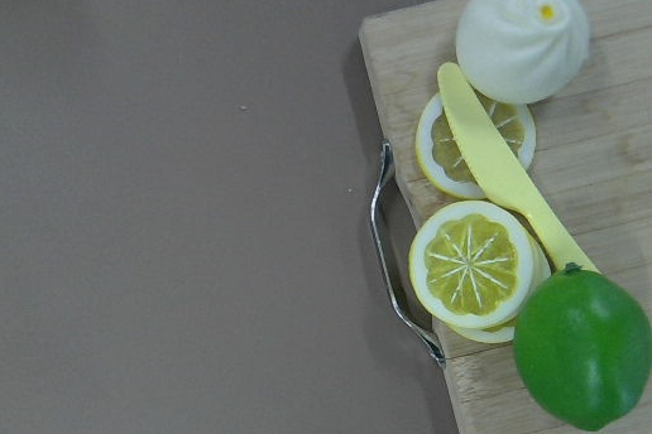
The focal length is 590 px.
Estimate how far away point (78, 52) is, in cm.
30.5
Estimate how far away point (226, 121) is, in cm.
30.3
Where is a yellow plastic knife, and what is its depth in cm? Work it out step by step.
Location: (493, 163)
Edge pixels: (484, 192), (521, 167)
Span in pixels = √((521 − 484)² + (192 − 167)²) = 45 px
Physical span ≈ 2.1 cm
Distance = focal length × physical span ÷ span in pixels = 590 × 2.1 ÷ 45 = 27.5 cm
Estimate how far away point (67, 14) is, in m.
0.306
